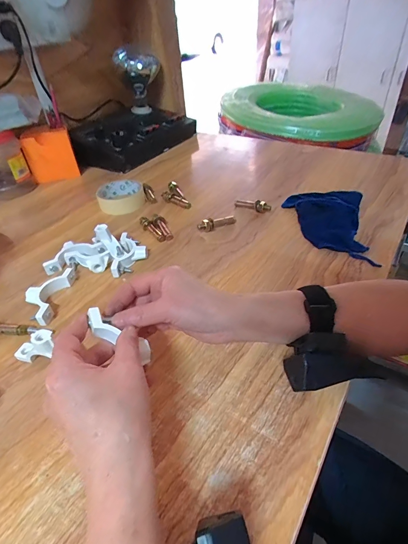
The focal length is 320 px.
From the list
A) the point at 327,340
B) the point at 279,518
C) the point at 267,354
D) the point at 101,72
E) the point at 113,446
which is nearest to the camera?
the point at 113,446

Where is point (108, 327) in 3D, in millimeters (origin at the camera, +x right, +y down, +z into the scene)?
(-81, 47, 269)

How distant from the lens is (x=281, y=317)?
0.286 m

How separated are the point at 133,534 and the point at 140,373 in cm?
8.8

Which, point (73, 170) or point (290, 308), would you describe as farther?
point (73, 170)

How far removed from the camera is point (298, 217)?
1.679 ft

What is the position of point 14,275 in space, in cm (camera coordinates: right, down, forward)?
(-27.7, 0.5, 46.2)

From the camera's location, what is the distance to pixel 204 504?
9.12 inches

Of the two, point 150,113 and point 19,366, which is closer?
point 19,366

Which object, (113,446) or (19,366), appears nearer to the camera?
(113,446)

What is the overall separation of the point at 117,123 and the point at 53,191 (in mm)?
350

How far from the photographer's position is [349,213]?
0.478 meters

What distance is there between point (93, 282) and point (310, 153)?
60.1 cm

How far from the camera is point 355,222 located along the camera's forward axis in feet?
1.534

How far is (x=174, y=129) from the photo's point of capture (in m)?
0.851

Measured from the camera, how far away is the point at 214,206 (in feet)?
1.909

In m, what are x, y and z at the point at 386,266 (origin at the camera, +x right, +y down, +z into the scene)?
(0.238, -0.007, 0.413)

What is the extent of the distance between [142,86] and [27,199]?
0.464 metres

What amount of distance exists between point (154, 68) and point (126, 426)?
3.091 ft

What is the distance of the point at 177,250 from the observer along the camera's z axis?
1.591ft

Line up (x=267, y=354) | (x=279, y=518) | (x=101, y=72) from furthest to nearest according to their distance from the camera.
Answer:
1. (x=101, y=72)
2. (x=267, y=354)
3. (x=279, y=518)

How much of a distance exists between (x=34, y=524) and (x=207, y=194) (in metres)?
0.537

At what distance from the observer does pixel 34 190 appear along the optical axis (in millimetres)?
704
